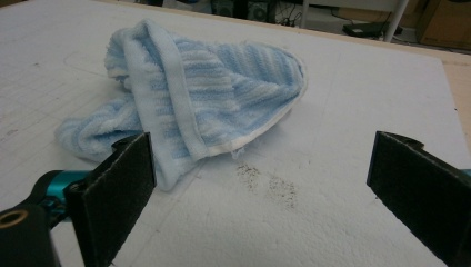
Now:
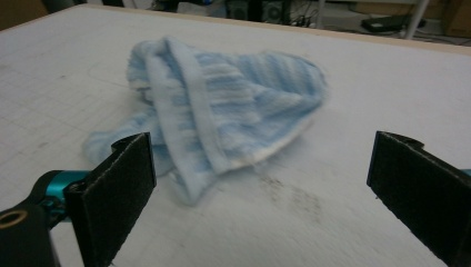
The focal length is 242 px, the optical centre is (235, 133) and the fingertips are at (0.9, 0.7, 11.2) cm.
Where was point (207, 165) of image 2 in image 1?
[184, 151]
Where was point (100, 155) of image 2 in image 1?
[73, 138]
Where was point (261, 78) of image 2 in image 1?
[241, 67]
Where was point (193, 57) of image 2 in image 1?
[173, 42]
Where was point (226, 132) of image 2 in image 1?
[204, 119]
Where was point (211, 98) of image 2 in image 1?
[190, 84]
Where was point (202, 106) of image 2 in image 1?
[180, 92]
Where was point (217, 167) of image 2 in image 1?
[195, 154]
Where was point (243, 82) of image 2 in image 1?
[223, 70]
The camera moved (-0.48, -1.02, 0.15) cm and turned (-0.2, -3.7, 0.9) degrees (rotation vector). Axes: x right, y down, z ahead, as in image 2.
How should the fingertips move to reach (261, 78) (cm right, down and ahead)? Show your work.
Match in image 1: (241, 67)
Lens distortion: small
Corrected for the turn = (241, 67) rotated by (0.2, 3.7, -0.9) degrees = (256, 66)
Disparity in y = 66 - 78 = -12 px
Pixels from centre = 66 - 133 = -67 px
Depth = (focal length * move down - pixels from centre * move ahead) / disparity = (242 * (-1.02) - (-67) * 0.15) / (-12) = (-246.84 - (-10.05)) / (-12) = -236.79 / (-12) = 19.7 cm
Right of the camera = (x - centre x) * depth / focal length = (261 - 235) * 19.7 / 242 = 2.1 cm
Down from the camera = (y - centre y) * depth / focal length = (78 - 133) * 19.7 / 242 = -4.5 cm
From the fingertips = (right, down, depth) - fingertips = (2.1, -4.5, 19.7) - (0.9, 0.7, 11.2) = (1.2, -5.2, 8.5) cm
If I closed now, would that point be between the fingertips? no
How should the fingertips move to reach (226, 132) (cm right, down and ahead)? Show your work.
Match in image 1: (204, 119)
Lens distortion: small, but the shift is too small to rely on once the turn is undone
Depth: about 18.6 cm
Right of the camera = (x - centre x) * depth / focal length = (226 - 235) * 18.6 / 242 = -0.7 cm
Down from the camera = (y - centre y) * depth / focal length = (132 - 133) * 18.6 / 242 = -0.1 cm
From the fingertips = (right, down, depth) - fingertips = (-0.7, -0.1, 18.6) - (0.9, 0.7, 11.2) = (-1.6, -0.8, 7.4) cm
If I closed now, would that point be between the fingertips? no
